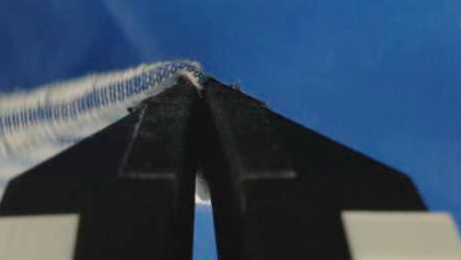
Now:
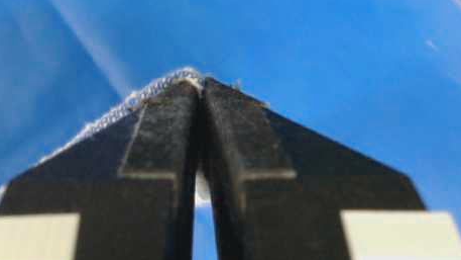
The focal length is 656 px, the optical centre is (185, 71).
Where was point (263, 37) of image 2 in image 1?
[292, 11]
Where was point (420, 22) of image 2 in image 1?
[450, 0]
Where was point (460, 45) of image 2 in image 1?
out of view
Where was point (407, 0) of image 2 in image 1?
out of view
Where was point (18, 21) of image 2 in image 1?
out of view
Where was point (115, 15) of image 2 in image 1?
out of view
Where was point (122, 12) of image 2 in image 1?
out of view
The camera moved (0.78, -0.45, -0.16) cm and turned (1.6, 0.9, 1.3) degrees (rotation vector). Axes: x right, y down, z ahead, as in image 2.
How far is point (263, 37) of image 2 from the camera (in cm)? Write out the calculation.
In image 1: (292, 11)
Lens distortion: small
Without the rotation = (292, 11) rotated by (-1.6, -0.9, -1.3) degrees = (280, 27)
Parallax in x = 280 - 263 = 17 px
Pixels from centre = 280 - 185 = 95 px
Depth = (focal length * move right - pixels from centre * move ahead) / parallax = (656 * 0.78 - 95 * (-0.16)) / 17 = (511.68 - (-15.2)) / 17 = 526.88 / 17 = 31.0 cm
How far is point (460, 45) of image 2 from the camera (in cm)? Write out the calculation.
In image 1: out of view, so can't triangulate
Estimated depth ≈ 33.1 cm
